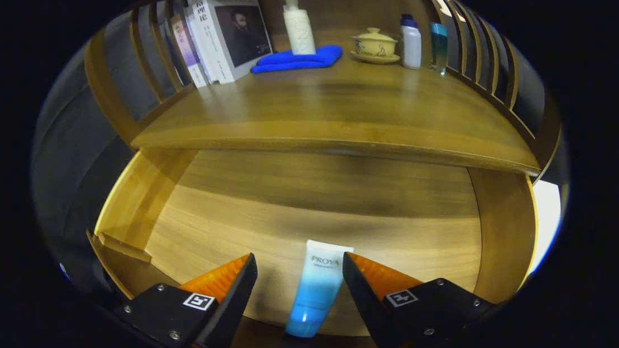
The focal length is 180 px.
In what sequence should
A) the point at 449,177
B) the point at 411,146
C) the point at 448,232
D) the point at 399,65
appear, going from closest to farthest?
1. the point at 411,146
2. the point at 448,232
3. the point at 449,177
4. the point at 399,65

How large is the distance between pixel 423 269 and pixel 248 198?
239mm

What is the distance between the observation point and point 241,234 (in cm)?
20.1

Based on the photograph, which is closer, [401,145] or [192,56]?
[401,145]

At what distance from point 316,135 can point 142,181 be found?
268mm

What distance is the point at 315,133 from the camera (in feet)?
0.401

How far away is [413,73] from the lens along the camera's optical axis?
208mm

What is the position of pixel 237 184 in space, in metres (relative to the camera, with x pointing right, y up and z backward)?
(-0.104, -0.018, -0.250)

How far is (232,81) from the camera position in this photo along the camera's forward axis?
0.812 feet

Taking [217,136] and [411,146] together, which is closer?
[411,146]

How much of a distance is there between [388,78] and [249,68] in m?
0.236

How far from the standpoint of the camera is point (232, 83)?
244 millimetres

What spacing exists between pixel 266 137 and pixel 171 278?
0.242 metres

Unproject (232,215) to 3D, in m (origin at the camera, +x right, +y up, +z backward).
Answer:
(-0.099, -0.061, -0.218)

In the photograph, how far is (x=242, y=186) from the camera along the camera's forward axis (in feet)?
0.813

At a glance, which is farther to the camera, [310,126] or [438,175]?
[438,175]

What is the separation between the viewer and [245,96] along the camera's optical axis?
7.41 inches

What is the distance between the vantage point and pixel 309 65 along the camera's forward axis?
22.9cm

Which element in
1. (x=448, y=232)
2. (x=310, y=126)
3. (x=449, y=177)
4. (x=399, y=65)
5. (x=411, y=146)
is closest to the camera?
(x=411, y=146)

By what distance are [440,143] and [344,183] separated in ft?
0.471

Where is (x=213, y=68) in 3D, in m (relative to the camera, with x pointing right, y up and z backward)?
(-0.161, 0.212, -0.235)

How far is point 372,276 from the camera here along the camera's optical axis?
9.5 cm

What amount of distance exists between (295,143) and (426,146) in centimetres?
9.0
